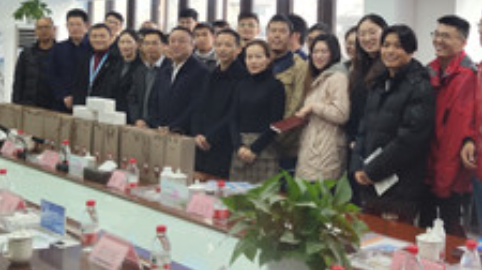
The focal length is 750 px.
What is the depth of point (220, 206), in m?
3.317
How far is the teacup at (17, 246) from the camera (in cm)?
257.3
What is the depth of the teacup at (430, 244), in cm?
263.2
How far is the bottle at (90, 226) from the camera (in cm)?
274.3
